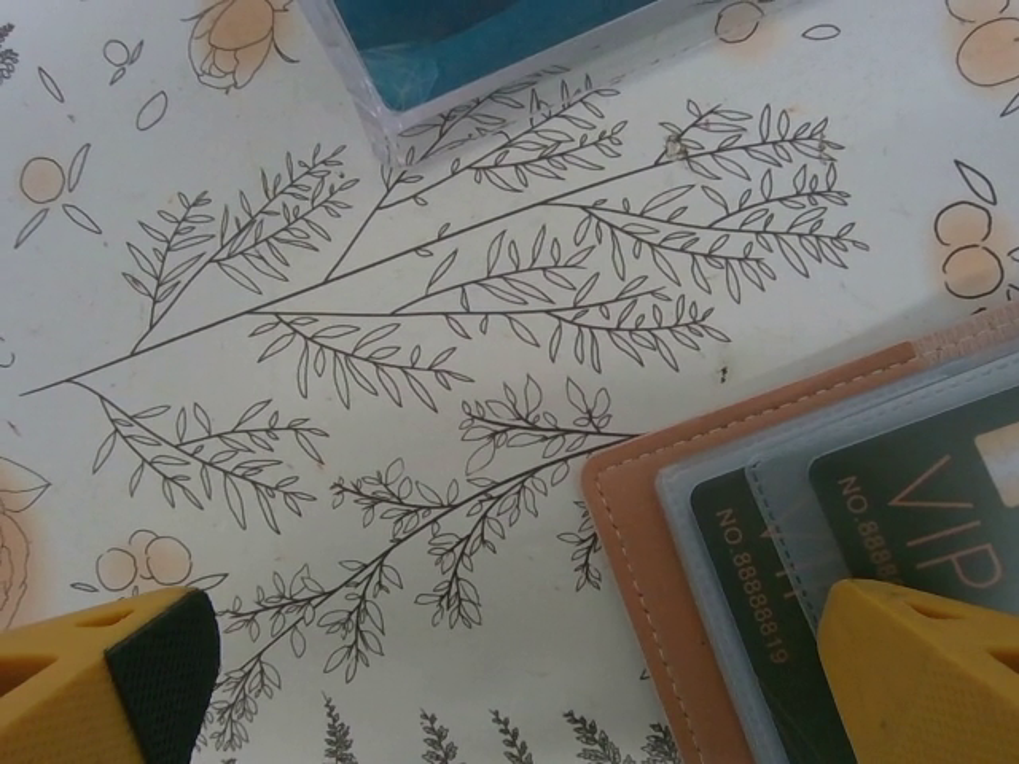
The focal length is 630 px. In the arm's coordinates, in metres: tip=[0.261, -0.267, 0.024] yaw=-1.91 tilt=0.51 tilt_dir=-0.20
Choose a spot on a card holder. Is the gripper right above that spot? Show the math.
Card holder: at (629, 513)
Where the gripper would land: (523, 586)
Error right in the image ≈ 0.019 m
Error up in the image ≈ 0.013 m
Image right, in the arm's axes = (cos(yaw), sin(yaw)) = (cos(-1.91), sin(-1.91)) = (-0.333, -0.943)
Image up, in the arm's axes = (-sin(yaw), cos(yaw)) = (0.943, -0.333)
Move = error right × image right + error up × image up = 0.019 × (-0.333, -0.943) + 0.013 × (0.943, -0.333) = (0.006, -0.022) m
Goal = tip + move = (0.261, -0.267) + (0.006, -0.022) = (0.267, -0.289) m
Distance to move = √(0.006² + (-0.022)²) = 0.023 m
Lined up (within 0.02 m)? 0.023 ≥ 0.02, so no
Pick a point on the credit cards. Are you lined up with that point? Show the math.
Credit cards: at (924, 494)
Where the gripper would land: (523, 586)
Error right in the image ≈ 0.061 m
Error up in the image ≈ 0.016 m
Image right, in the arm's axes = (cos(yaw), sin(yaw)) = (cos(-1.91), sin(-1.91)) = (-0.333, -0.943)
Image up, in the arm's axes = (-sin(yaw), cos(yaw)) = (0.943, -0.333)
Move = error right × image right + error up × image up = 0.061 × (-0.333, -0.943) + 0.016 × (0.943, -0.333) = (-0.005, -0.063) m
Goal = tip + move = (0.261, -0.267) + (-0.005, -0.063) = (0.256, -0.330) m
Distance to move = √((-0.005)² + (-0.063)²) = 0.063 m
Lined up (within 0.02 m)? 0.063 ≥ 0.02, so no
